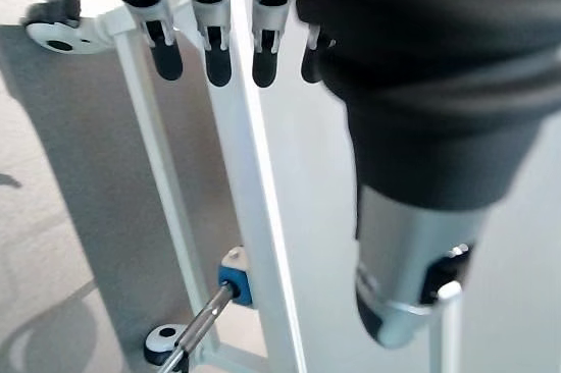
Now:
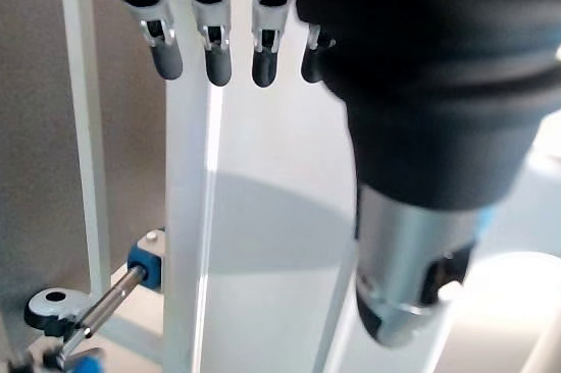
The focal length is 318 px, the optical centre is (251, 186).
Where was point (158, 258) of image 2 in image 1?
[243, 273]
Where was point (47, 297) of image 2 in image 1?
[160, 333]
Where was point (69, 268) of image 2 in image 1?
[174, 303]
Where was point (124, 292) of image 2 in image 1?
[217, 310]
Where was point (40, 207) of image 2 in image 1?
[139, 251]
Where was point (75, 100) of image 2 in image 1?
[148, 146]
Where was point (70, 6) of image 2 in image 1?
[128, 67]
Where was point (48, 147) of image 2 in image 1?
[136, 196]
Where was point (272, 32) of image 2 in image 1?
on the gripper
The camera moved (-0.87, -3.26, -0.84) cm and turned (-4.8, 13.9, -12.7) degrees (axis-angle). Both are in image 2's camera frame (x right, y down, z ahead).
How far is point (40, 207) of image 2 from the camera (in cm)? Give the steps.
Same point in image 1: (139, 251)
Lens distortion: small
Corrected for the turn = (139, 251) rotated by (4.8, -13.9, 12.7) degrees = (34, 192)
Disparity in y = 192 - 207 = -15 px
Pixels from centre = 192 - 186 = 6 px
Depth = (focal length * move down - pixels from centre * move ahead) / disparity = (318 * (-3.26) - 6 * (-0.84)) / (-15) = (-1036.68 - (-5.04)) / (-15) = -1031.64 / (-15) = 68.8 cm
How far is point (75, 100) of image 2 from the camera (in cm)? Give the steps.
Same point in image 1: (148, 146)
Lens distortion: small
Corrected for the turn = (148, 146) rotated by (4.8, -13.9, 12.7) degrees = (68, 78)
Disparity in y = 78 - 100 = -22 px
Pixels from centre = 78 - 186 = -108 px
Depth = (focal length * move down - pixels from centre * move ahead) / disparity = (318 * (-3.26) - (-108) * (-0.84)) / (-22) = (-1036.68 - 90.72) / (-22) = -1127.4 / (-22) = 51.2 cm
